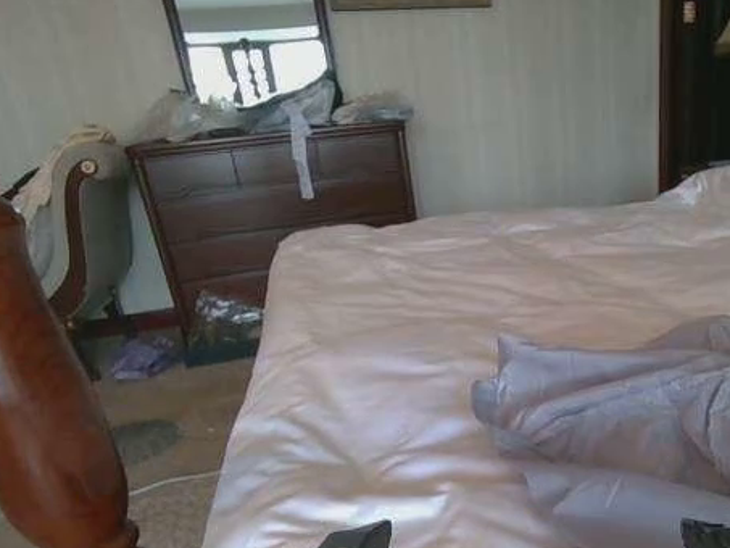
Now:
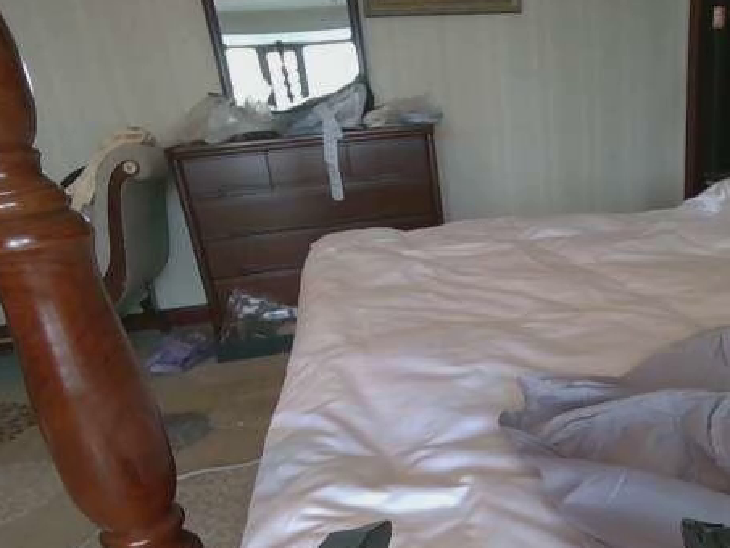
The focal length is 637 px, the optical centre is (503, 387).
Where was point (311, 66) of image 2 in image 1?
[278, 64]
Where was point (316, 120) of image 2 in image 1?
[283, 116]
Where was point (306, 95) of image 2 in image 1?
[273, 92]
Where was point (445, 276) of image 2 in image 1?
[418, 272]
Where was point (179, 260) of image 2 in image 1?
[144, 262]
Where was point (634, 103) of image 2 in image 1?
[606, 99]
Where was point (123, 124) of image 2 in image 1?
[80, 123]
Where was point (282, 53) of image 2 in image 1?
[248, 52]
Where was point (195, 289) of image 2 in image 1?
[161, 292]
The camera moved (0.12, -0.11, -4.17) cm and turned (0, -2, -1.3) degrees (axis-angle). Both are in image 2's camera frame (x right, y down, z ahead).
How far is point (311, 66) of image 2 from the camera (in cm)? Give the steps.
In image 1: (278, 64)
Lens distortion: small
Corrected for the turn = (278, 64) rotated by (0, 2, 1.3) degrees = (310, 63)
Shift in y = 63 - 66 = -3 px, too small to triangulate
Estimated depth: about 312.3 cm
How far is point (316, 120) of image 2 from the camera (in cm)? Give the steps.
In image 1: (283, 116)
Lens distortion: small
Corrected for the turn = (283, 116) rotated by (0, 2, 1.3) degrees = (314, 114)
Shift in y = 114 - 120 = -6 px, too small to triangulate
Estimated depth: about 283.8 cm
